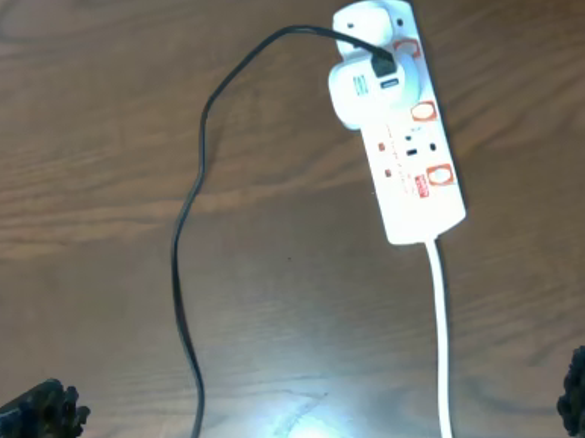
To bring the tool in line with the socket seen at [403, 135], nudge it right.
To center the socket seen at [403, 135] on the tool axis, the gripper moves 0.083 m right and 0.029 m down.
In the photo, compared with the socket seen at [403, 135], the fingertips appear lower.
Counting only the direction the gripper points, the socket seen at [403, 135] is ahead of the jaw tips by 0.324 m.
